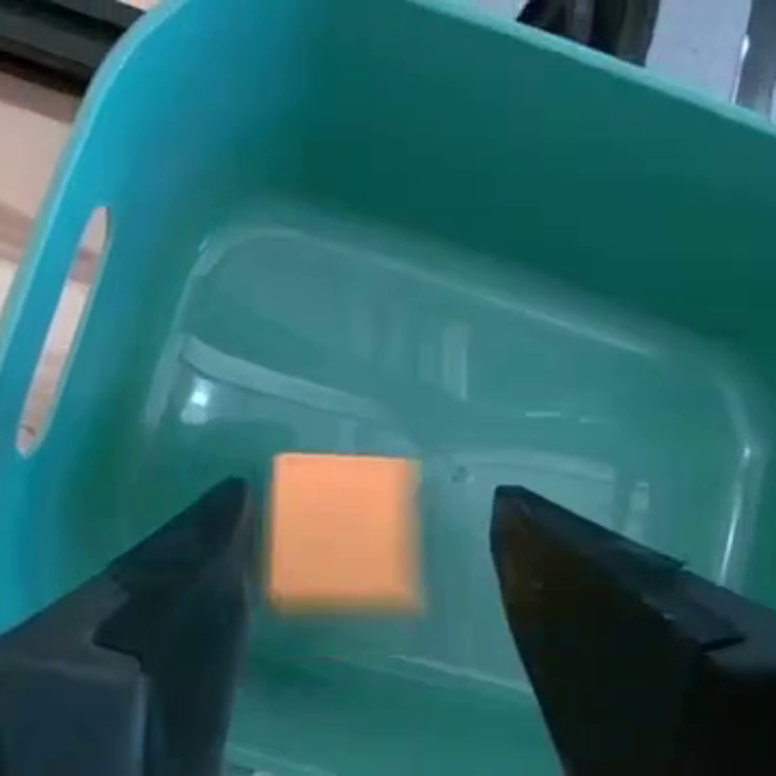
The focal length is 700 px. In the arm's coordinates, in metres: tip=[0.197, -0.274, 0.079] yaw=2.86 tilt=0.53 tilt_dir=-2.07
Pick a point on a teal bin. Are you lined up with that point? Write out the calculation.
Teal bin: pixel (108, 160)
Going straight down, the gripper lands at: (315, 511)
Error right in the picture ≈ -0.045 m
Error up in the picture ≈ 0.061 m
Picture right, in the arm's axes = (cos(yaw), sin(yaw)) = (cos(2.86), sin(2.86)) = (-0.961, 0.278)
Picture up, in the arm's axes = (-sin(yaw), cos(yaw)) = (-0.278, -0.961)
Move = error right × picture right + error up × picture up = -0.045 × (-0.961, 0.278) + 0.061 × (-0.278, -0.961) = (0.026, -0.071) m
Target = tip + move = (0.197, -0.274) + (0.026, -0.071) = (0.223, -0.345) m
Distance to move = √(0.026² + (-0.071)²) = 0.076 m
Lined up (within 0.02 m)? 0.076 ≥ 0.02, so no
